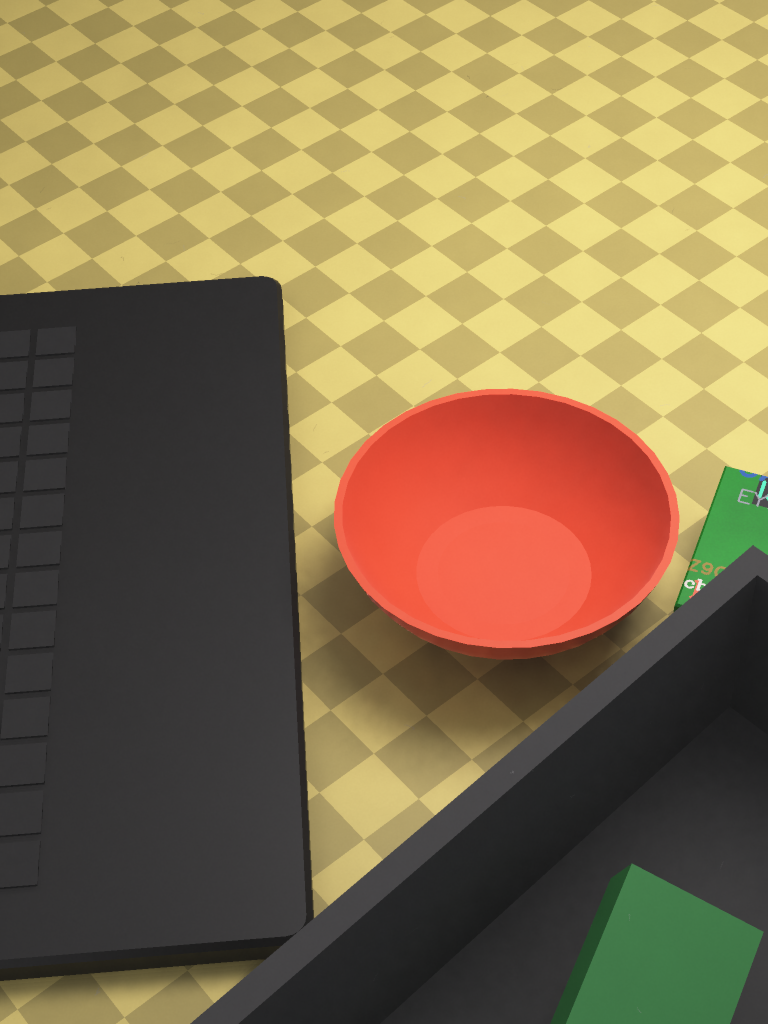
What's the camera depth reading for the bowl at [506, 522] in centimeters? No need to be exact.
Measured from the camera, the bowl at [506, 522] is 64 cm away.

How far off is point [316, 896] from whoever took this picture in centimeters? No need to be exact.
Measured from the camera, point [316, 896] is 55 cm away.

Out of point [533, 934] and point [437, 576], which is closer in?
Out of point [533, 934] and point [437, 576], closest to the camera is point [533, 934].

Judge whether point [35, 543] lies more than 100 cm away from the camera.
No.

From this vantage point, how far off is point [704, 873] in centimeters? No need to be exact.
Along the camera's viewing axis, point [704, 873] is 54 cm out.

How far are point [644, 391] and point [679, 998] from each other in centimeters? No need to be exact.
A straight line from point [644, 391] to point [679, 998] would be 29 cm long.

